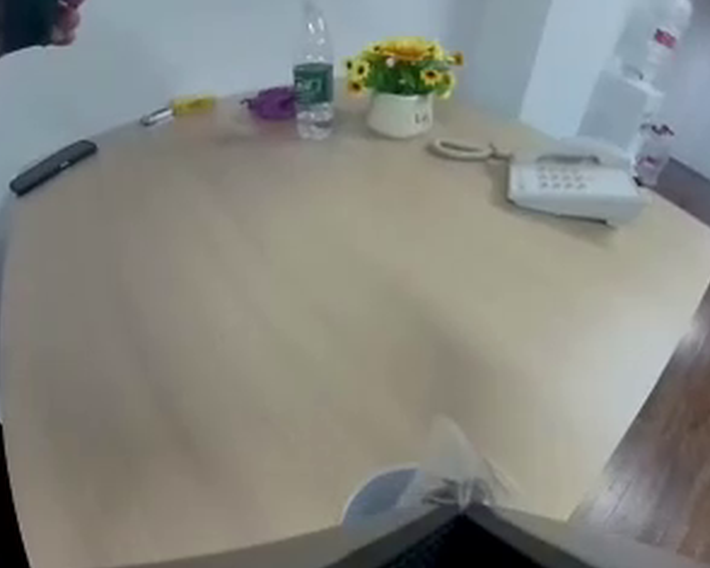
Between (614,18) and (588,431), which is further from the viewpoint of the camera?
(614,18)

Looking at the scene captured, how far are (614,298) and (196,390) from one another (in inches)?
17.17

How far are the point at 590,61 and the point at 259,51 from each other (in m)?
1.19

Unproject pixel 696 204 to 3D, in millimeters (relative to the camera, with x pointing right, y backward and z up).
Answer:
(2930, -2311, 833)

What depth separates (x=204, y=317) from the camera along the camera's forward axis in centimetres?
35.1

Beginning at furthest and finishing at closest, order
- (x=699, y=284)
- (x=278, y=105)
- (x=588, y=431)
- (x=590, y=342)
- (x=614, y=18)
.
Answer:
(x=614, y=18), (x=278, y=105), (x=699, y=284), (x=590, y=342), (x=588, y=431)

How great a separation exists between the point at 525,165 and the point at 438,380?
418 millimetres

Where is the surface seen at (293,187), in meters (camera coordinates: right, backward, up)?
(-0.088, -0.525, 0.134)

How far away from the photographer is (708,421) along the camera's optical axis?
3.066ft

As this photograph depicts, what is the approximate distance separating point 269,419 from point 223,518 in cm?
7.8

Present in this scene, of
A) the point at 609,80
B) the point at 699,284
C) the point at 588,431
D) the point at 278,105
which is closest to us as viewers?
the point at 588,431

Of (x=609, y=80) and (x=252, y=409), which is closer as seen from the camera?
(x=252, y=409)

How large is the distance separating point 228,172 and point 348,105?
1.205 ft

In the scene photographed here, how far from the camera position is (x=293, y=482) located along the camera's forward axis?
0.23 meters

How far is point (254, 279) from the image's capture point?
387 mm

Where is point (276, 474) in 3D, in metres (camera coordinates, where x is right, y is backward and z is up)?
(-0.060, -0.239, -0.128)

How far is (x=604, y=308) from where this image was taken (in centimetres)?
33.9

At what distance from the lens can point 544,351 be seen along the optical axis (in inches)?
11.85

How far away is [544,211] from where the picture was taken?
0.48 meters

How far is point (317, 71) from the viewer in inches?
22.40

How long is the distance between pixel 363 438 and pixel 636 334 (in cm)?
30.3

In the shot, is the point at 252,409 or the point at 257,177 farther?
the point at 257,177

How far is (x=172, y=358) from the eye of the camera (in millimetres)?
318
